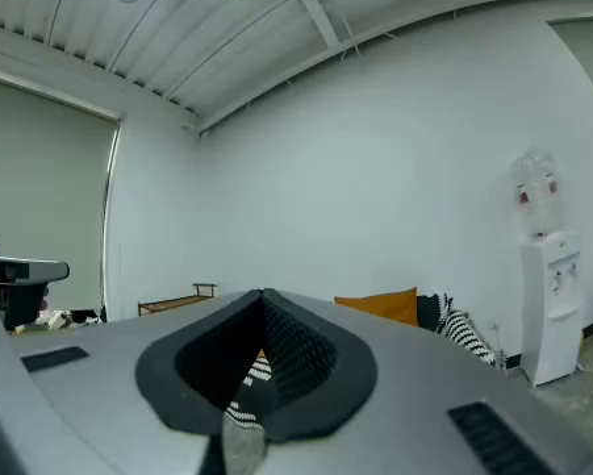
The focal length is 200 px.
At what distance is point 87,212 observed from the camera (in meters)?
1.112

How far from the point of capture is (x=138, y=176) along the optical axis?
1396mm

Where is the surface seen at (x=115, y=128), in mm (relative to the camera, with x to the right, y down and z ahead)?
(-1755, -990, 1245)

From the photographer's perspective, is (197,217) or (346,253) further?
(197,217)

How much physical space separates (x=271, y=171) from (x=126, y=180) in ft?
4.318

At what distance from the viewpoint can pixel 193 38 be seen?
0.958 m

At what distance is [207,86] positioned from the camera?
1.515m

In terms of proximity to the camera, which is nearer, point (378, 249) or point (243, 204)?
point (378, 249)

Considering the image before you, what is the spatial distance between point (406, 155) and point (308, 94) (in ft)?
3.378

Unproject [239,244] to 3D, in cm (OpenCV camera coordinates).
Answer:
(-52.6, 7.1, 182.0)

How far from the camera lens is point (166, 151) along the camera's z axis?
1644mm

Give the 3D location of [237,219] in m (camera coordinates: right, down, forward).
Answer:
(-0.565, -0.167, 1.836)

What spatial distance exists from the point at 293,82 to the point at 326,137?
763 millimetres

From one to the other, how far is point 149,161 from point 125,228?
0.695 meters

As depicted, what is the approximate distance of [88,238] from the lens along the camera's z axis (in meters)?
1.127

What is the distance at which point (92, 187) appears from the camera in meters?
1.136

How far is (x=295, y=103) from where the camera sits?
1.559 metres

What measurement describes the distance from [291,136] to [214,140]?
108.0cm

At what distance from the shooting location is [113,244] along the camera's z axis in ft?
3.958

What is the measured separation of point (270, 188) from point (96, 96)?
73.36 inches

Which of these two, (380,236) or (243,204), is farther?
(243,204)
